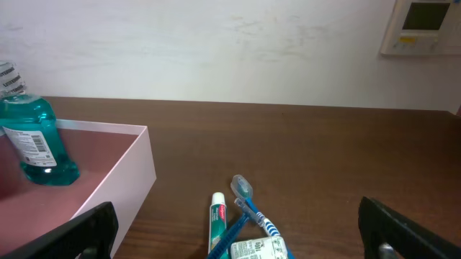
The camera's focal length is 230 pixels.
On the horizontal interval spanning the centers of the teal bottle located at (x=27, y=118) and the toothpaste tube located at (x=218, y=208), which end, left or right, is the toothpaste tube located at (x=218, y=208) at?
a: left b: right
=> b
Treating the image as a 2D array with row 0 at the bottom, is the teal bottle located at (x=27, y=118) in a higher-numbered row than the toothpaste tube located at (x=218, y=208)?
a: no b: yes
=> b
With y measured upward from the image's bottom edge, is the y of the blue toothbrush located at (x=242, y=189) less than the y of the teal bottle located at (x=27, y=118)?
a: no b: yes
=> b
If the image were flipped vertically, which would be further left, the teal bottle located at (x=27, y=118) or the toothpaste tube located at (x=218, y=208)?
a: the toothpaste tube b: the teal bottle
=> b
